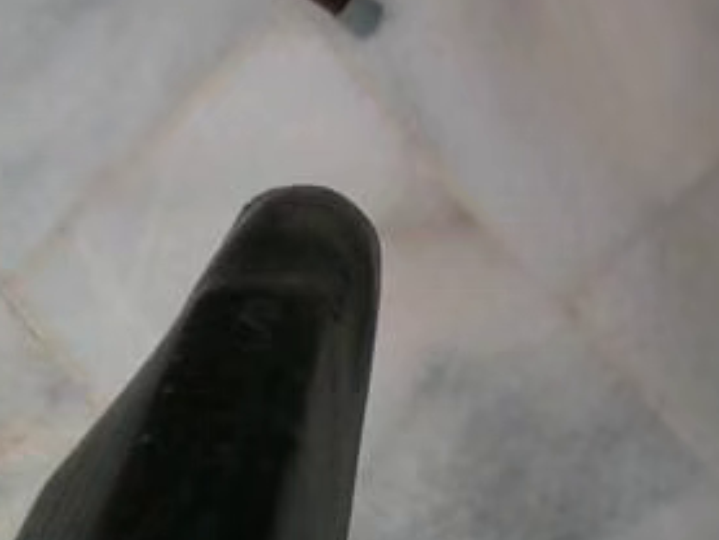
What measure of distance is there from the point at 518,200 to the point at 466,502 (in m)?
0.185

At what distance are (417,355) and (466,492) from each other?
0.281 ft

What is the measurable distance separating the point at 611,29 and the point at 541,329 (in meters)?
0.199

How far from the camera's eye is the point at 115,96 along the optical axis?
68.7 centimetres

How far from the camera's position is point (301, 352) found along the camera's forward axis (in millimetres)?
71

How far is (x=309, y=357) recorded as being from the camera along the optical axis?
7.1 cm

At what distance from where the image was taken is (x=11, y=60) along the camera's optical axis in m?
0.699

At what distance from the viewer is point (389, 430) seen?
64.2cm

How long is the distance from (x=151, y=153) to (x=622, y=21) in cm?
31.1

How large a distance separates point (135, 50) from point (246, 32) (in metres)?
0.071

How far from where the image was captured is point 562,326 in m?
0.638

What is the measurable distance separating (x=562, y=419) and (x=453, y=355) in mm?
76

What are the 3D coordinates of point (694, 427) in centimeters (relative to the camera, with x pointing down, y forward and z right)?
(9.5, 62.1, 20.2)

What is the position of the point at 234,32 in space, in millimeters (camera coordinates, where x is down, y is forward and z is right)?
(-153, 682, -79)

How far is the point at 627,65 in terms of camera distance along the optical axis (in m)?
0.652

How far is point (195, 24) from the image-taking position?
68.6 centimetres

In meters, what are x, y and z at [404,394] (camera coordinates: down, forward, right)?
(0.074, 0.643, 0.029)

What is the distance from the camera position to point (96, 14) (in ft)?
2.280
